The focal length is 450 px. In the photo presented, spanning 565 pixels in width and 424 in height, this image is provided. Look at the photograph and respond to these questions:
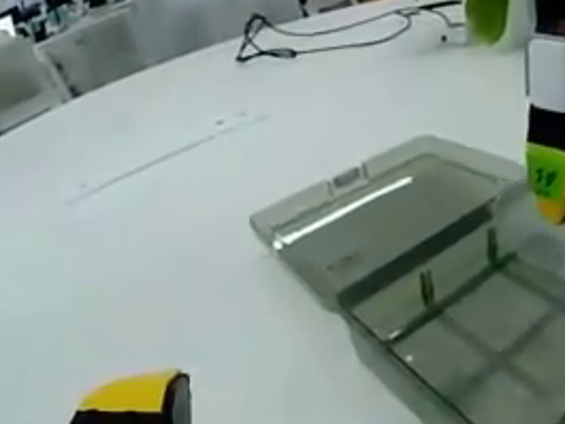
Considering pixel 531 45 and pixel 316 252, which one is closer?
pixel 531 45

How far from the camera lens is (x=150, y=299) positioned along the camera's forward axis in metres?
0.314

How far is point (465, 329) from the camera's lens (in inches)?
8.65

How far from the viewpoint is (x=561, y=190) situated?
0.571 feet

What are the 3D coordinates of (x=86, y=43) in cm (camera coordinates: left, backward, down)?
(74.4, -143.3, -55.9)

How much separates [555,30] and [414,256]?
0.131 metres

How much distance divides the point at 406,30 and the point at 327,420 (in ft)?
2.562

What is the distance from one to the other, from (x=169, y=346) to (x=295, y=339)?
8.3 cm

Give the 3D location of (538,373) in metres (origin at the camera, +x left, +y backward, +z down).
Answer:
(-0.117, -0.182, 0.082)

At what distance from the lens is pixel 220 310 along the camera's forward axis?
0.945 ft

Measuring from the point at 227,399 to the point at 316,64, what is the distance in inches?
23.48

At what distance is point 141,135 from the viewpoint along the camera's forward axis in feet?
2.025

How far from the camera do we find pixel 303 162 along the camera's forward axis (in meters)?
0.426

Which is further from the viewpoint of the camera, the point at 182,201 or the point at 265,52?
the point at 265,52

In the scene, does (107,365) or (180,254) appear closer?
(107,365)

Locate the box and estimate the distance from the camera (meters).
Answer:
[438,312], 0.235 meters

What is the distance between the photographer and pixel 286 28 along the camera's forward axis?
40.83 inches

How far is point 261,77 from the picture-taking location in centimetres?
71.5
